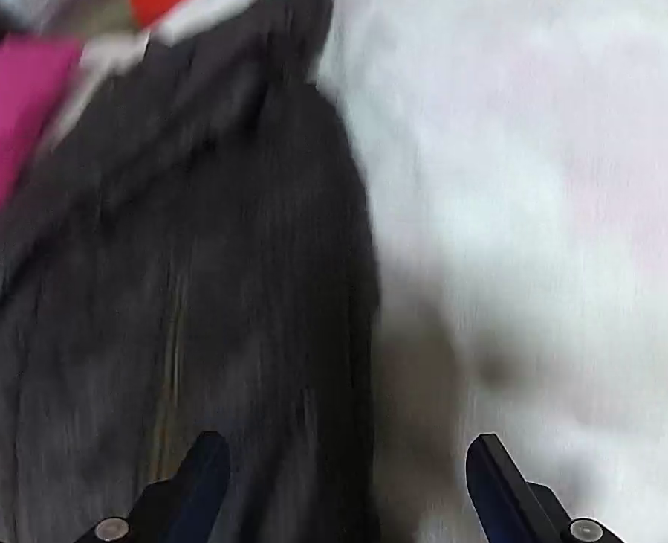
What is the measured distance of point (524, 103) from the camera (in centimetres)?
21.3

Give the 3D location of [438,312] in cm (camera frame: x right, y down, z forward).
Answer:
(4.2, 1.6, 17.9)

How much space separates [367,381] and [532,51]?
8.32 inches

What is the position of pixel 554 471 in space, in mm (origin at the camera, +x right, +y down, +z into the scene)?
(75, 66, 130)

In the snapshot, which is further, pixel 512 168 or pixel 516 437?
pixel 512 168

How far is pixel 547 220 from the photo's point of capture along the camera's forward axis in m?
0.176

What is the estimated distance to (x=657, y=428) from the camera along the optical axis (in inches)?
4.68

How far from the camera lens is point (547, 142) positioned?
0.640ft

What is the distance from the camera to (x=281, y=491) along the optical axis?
149 mm

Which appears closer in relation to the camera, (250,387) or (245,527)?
(245,527)

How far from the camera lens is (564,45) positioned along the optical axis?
223mm

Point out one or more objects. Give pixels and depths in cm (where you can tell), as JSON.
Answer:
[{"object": "jacket", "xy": [186, 278]}, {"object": "bed", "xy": [595, 165], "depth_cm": 17.8}]

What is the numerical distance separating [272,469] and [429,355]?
0.073 m

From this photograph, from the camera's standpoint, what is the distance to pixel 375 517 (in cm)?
14.6

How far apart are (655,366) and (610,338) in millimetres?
20

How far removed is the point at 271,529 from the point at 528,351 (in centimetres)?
11.4

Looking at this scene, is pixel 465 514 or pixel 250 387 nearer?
pixel 465 514

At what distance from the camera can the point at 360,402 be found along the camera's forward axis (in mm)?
167
